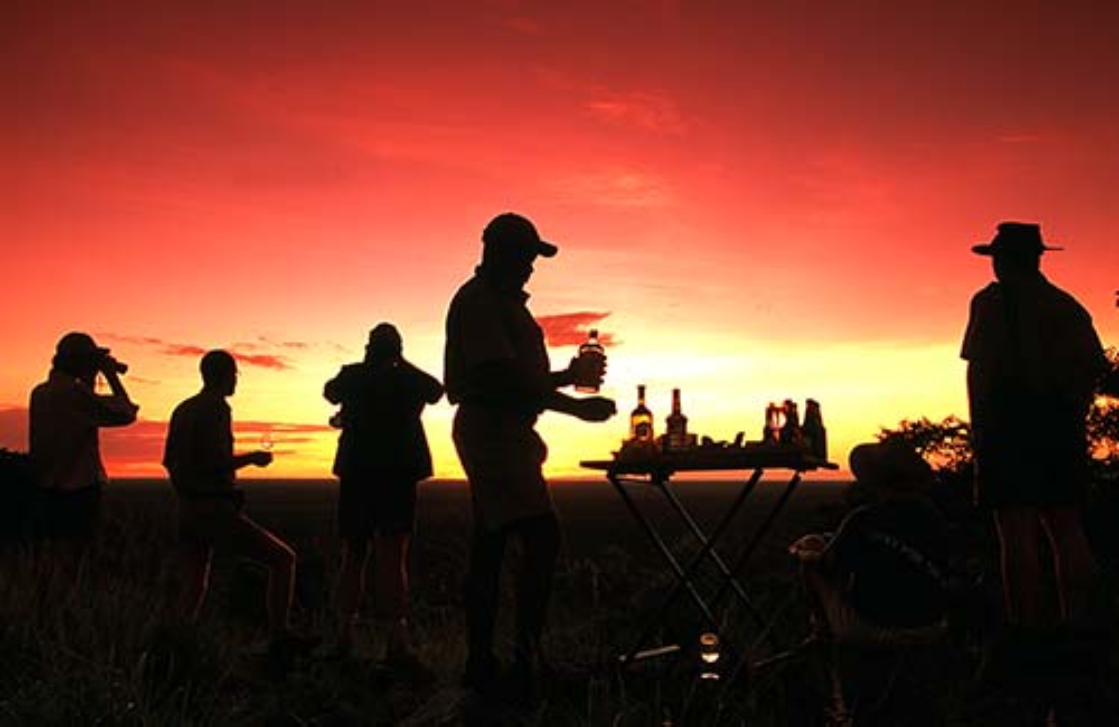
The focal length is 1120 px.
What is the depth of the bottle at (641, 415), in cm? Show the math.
Edge pixels: (643, 384), (641, 444)
Actual size ≈ 33.3 cm
Size in pixels = √((643 - 641)² + (444 - 384)²) = 60 px
Distance from the camera = focal length × actual size / size in pixels = 1120 × 33.3 / 60 = 621.6 cm
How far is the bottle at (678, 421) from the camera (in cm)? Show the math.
Edge pixels: (675, 387), (677, 448)
Actual size ≈ 33.9 cm
Size in pixels = √((677 - 675)² + (448 - 387)²) = 61 px
Distance from the camera = focal length × actual size / size in pixels = 1120 × 33.9 / 61 = 622.4 cm
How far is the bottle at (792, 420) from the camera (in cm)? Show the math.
Edge pixels: (792, 399), (790, 445)
Actual size ≈ 24.5 cm
Size in pixels = √((792 - 790)² + (445 - 399)²) = 46 px
Distance from the camera = focal length × actual size / size in pixels = 1120 × 24.5 / 46 = 596.5 cm
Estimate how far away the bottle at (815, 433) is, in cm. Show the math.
Edge pixels: (811, 398), (818, 460)
Actual size ≈ 34.1 cm
Size in pixels = √((818 - 811)² + (460 - 398)²) = 62 px
Distance from the camera = focal length × actual size / size in pixels = 1120 × 34.1 / 62 = 616.0 cm
